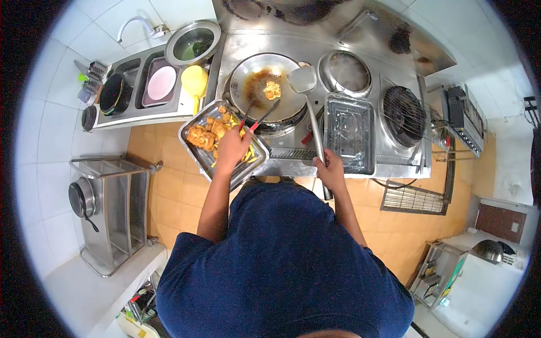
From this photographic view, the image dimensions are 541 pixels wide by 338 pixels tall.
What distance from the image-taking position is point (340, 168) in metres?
0.468

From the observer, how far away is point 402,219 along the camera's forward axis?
1.689 meters

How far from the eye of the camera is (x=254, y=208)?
473mm

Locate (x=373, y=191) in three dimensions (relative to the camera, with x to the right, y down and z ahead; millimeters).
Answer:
(967, 238, 1611)

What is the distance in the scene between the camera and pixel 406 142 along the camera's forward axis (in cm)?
82.2

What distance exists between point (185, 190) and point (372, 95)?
161.2 centimetres

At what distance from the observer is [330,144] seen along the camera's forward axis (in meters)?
0.677

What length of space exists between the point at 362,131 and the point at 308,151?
265 mm

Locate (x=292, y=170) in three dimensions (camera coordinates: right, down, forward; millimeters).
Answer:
(50, 7, 726)

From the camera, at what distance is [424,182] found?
5.294 ft

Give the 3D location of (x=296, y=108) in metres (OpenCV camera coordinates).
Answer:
(0.071, -0.265, 0.726)

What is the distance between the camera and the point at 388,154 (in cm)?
84.5

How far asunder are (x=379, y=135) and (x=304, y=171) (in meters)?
0.485

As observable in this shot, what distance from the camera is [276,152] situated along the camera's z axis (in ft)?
2.524

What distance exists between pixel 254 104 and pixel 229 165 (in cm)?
37.1

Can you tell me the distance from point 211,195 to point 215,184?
3.1cm

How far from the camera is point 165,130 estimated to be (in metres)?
1.258

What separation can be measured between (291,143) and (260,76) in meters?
0.337
